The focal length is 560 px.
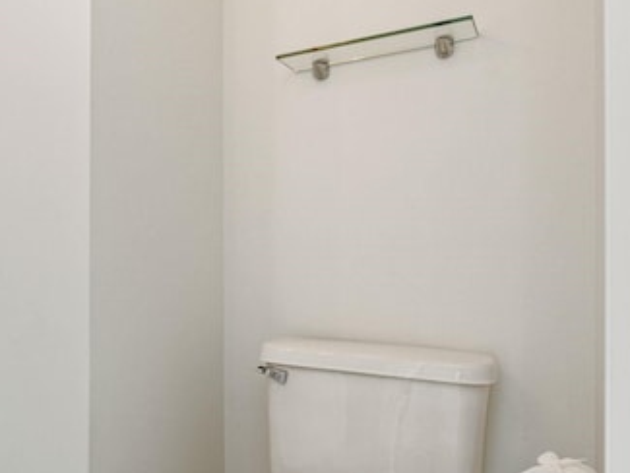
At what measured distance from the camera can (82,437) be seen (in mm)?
1125

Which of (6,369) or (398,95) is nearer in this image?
(6,369)

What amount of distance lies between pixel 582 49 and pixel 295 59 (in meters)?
0.70

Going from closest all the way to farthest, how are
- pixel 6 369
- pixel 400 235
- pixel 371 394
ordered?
pixel 6 369
pixel 371 394
pixel 400 235

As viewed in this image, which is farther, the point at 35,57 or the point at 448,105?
the point at 448,105

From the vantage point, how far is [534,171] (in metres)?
1.50

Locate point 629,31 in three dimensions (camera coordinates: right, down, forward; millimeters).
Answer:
(201, -132, 443)

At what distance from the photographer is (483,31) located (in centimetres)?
157

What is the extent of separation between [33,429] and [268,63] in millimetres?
1258

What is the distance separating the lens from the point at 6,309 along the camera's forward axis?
3.56 feet

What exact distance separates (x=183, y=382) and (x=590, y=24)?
1314mm

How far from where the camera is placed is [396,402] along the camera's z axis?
1.34 m

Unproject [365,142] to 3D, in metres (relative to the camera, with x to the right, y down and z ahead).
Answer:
(0.12, -0.25, 1.65)

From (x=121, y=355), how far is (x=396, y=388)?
2.16 ft

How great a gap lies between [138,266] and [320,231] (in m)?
0.57

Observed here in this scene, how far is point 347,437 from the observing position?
1.35 meters

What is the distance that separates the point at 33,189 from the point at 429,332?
3.46ft

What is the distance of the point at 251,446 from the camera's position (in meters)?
1.69

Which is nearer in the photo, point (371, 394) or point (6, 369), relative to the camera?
point (6, 369)

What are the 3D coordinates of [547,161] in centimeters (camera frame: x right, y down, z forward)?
(53, -16, 150)

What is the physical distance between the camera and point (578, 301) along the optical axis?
57.0 inches

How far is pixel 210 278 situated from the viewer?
1693mm

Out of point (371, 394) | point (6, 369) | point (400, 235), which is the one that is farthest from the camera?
point (400, 235)
